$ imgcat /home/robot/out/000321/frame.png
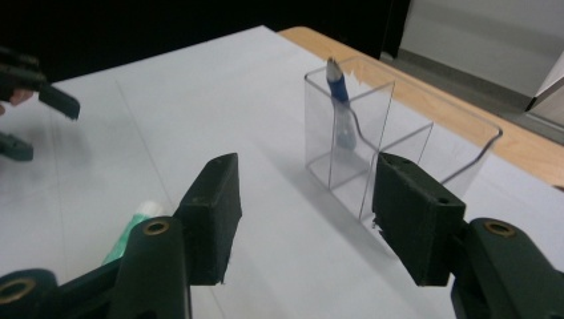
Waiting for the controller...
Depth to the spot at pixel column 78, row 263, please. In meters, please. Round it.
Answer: 0.23
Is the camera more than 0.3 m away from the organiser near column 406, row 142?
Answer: Nope.
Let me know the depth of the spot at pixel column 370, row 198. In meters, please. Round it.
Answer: 0.21
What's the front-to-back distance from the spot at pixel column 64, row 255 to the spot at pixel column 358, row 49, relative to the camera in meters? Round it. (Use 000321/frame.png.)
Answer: 1.17
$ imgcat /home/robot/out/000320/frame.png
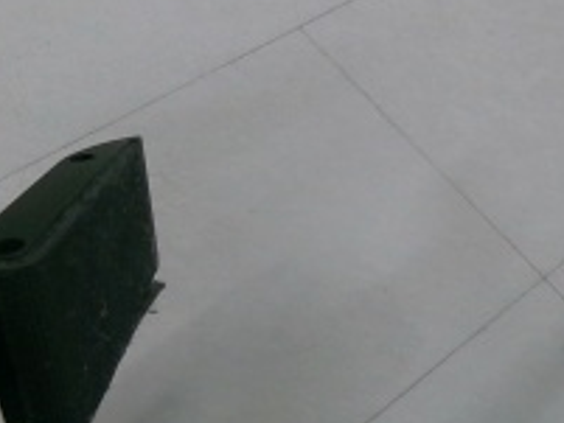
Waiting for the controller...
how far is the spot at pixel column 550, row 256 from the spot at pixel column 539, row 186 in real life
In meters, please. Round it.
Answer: 0.02
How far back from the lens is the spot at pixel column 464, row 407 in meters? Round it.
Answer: 0.12
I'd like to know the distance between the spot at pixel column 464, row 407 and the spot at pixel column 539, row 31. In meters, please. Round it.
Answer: 0.11
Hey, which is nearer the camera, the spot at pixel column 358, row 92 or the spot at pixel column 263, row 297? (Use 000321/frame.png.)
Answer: spot at pixel column 263, row 297
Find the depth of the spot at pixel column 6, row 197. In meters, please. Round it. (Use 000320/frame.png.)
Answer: 0.14
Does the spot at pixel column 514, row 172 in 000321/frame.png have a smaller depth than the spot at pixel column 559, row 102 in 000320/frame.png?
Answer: Nope.
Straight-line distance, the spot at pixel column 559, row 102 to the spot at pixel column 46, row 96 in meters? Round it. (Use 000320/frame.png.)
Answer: 0.13
